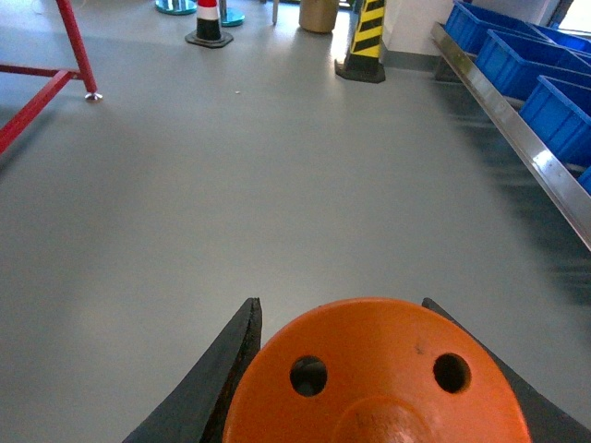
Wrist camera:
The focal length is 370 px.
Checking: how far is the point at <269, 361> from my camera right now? 0.065m
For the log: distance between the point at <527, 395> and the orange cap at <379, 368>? 0.029m
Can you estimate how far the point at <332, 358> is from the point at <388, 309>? 0.013m
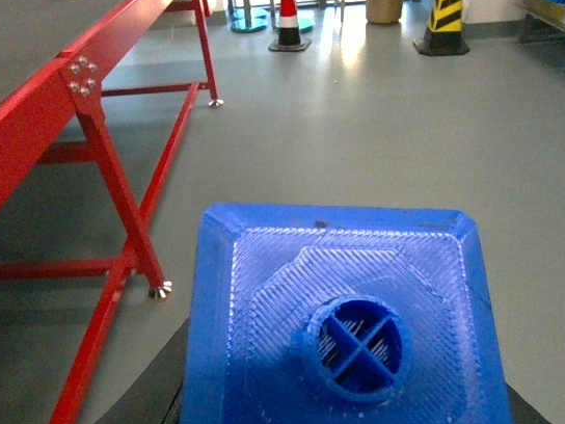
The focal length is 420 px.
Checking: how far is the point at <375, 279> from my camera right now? 0.065m
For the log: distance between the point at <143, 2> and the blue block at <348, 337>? 1.495m
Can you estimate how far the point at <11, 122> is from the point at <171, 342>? 0.759m
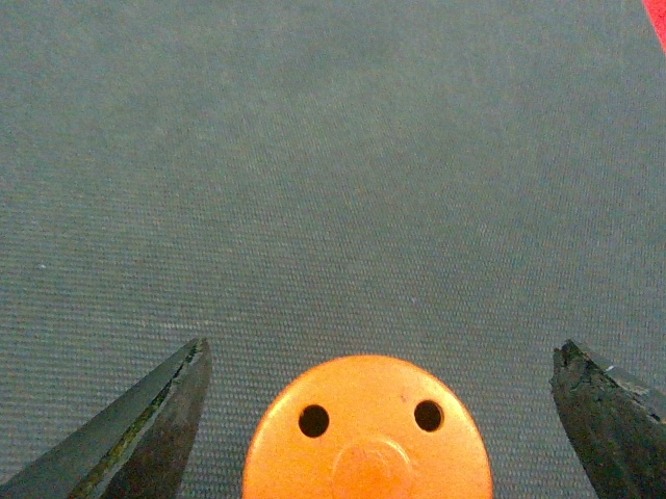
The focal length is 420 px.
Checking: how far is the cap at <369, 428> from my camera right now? 0.077m
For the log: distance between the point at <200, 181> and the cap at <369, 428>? 0.139m
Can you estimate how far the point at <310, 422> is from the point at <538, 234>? 0.147m
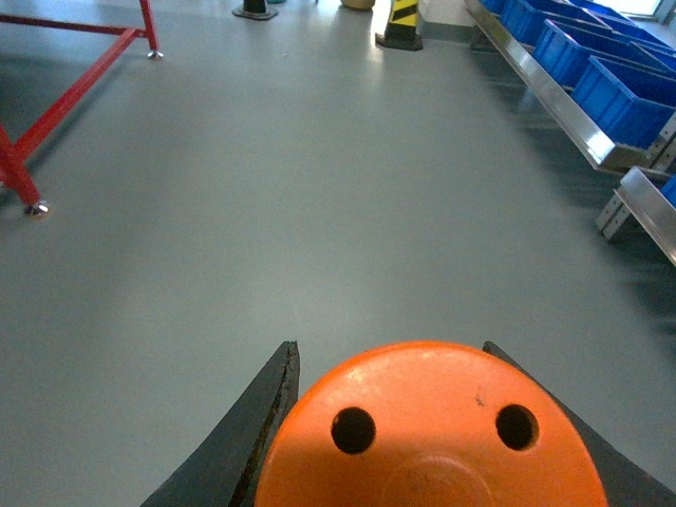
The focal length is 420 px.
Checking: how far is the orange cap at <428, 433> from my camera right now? 0.060m
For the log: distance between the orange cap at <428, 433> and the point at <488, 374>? 0.013m
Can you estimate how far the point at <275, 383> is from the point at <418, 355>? 0.023m
